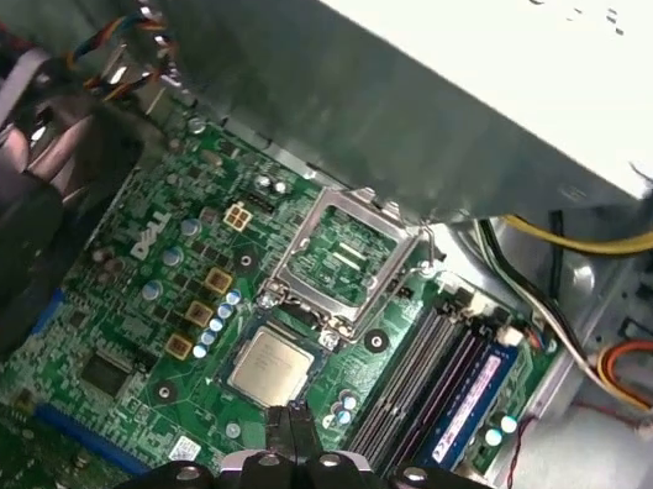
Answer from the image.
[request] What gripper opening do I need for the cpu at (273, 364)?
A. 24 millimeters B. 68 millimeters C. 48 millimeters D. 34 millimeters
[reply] D
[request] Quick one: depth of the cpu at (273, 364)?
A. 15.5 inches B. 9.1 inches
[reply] B
